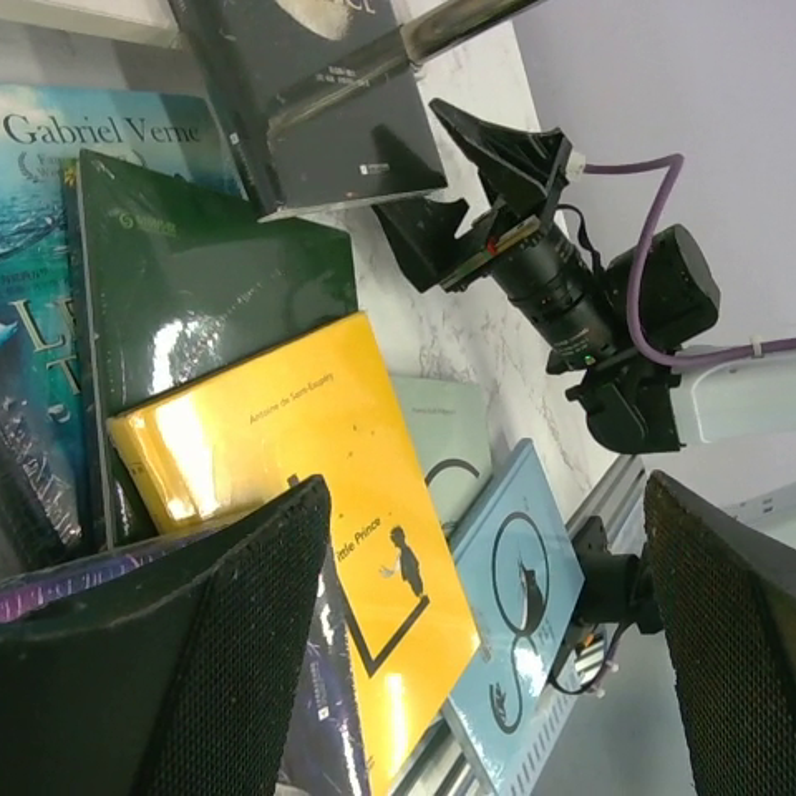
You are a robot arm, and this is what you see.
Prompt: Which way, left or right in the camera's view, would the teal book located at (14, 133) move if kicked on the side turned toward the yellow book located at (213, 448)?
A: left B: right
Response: A

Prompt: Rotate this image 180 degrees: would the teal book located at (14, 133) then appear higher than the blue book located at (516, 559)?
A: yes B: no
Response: B

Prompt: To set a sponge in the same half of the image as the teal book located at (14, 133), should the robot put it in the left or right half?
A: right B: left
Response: B

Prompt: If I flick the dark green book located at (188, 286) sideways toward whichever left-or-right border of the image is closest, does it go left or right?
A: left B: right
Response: A

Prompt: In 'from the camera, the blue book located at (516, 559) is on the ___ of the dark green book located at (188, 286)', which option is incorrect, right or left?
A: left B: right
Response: A

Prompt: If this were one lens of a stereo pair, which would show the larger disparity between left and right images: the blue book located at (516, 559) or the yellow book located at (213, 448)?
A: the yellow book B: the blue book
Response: A

